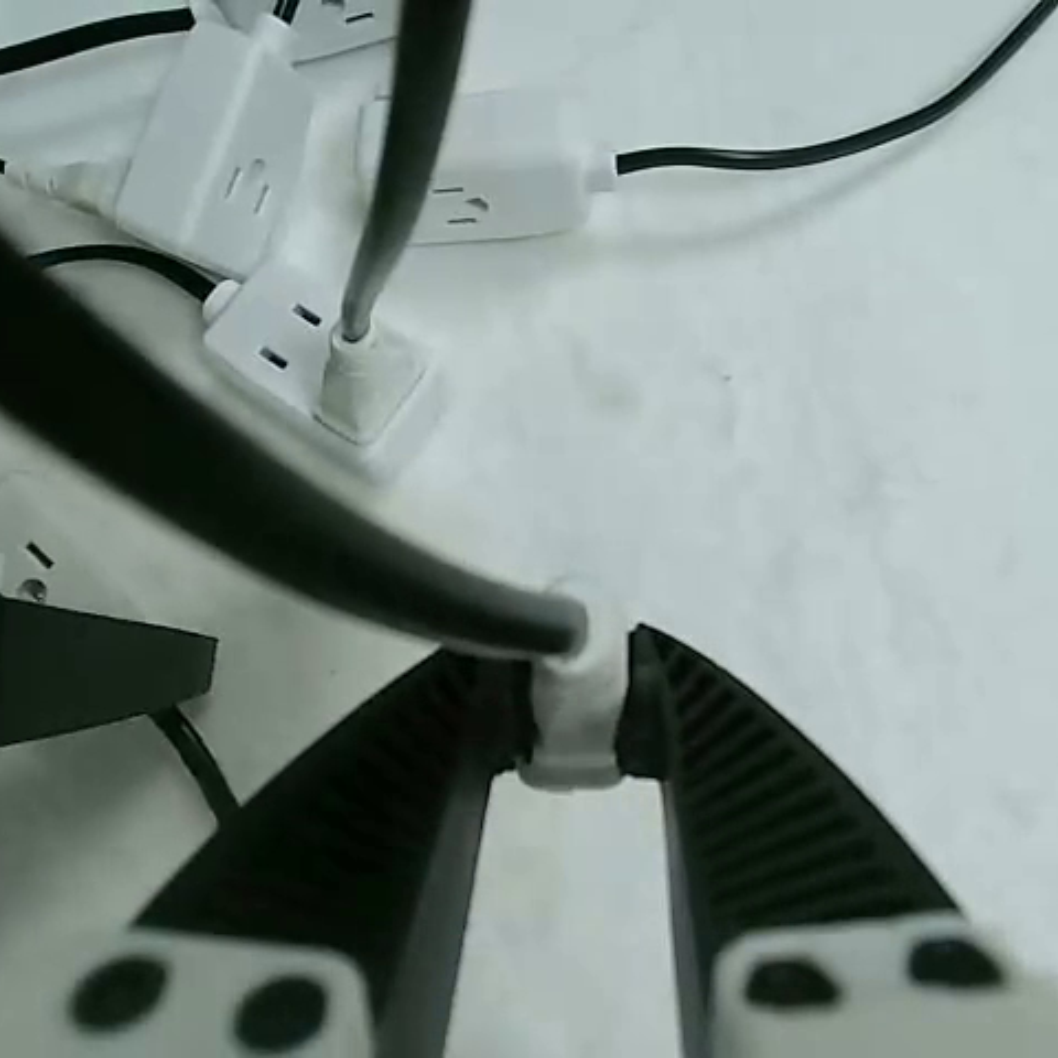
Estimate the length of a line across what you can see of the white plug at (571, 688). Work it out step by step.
True span ≈ 1.1 cm
Edge pixels: (531, 685), (624, 692)
Span in pixels = √((624 - 531)² + (692 - 685)²) = 93 px
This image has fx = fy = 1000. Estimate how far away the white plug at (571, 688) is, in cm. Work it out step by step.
Distance from the camera = focal length · true span / span in pixels = 1000 · 1.1 / 93 = 11.8 cm
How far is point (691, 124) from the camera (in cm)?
24.7
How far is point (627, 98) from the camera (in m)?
0.249
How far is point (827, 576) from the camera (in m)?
0.221
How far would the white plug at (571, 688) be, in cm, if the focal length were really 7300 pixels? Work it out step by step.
Distance from the camera = focal length · true span / span in pixels = 7300 · 1.1 / 93 = 86.3 cm
